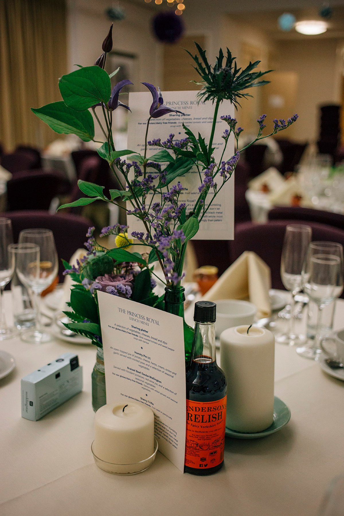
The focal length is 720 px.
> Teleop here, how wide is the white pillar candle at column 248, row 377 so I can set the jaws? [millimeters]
Probably around 58 mm.
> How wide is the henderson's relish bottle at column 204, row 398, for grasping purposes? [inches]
Just about 2 in.
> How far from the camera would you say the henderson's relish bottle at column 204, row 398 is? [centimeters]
Looks like 84 cm.
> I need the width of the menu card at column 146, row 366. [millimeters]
Around 102 mm across.
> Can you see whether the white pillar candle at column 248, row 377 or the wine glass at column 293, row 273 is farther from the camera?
The more distant is the wine glass.
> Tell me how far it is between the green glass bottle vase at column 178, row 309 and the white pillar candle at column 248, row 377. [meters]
Estimated: 0.13 m.
